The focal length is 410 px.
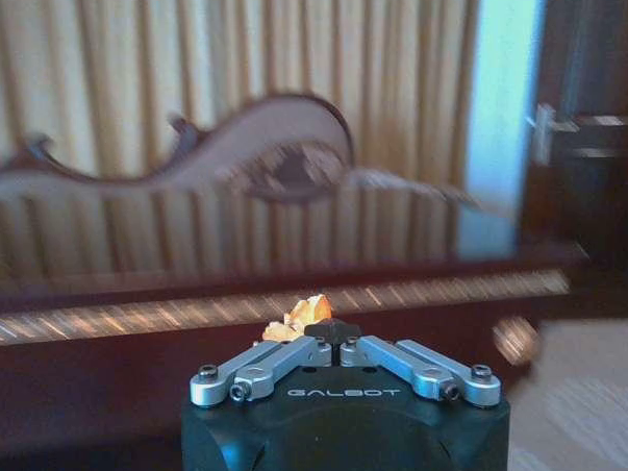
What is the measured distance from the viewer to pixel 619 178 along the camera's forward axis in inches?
71.31

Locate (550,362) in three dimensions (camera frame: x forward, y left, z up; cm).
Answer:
(165.6, -96.3, -51.6)

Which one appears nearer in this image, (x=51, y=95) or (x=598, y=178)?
(x=598, y=178)

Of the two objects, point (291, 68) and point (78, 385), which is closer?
point (78, 385)

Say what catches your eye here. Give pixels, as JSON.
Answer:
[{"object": "scrap", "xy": [301, 314]}]

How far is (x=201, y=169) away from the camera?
1813 mm

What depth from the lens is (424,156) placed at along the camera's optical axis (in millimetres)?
2709

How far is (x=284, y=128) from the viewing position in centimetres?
183.9

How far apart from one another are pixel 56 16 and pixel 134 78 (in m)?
0.44

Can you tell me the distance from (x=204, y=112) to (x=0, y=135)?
105.8 cm

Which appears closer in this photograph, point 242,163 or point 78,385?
point 78,385

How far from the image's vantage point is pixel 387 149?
104.19 inches

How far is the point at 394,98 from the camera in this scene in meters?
2.57

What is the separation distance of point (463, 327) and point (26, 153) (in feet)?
6.28

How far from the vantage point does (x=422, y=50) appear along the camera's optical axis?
2.52m

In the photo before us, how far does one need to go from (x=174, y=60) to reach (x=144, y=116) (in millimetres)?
342

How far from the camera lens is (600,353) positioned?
1.71 metres

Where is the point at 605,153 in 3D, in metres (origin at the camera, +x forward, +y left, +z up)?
(1.783, -1.276, 0.358)
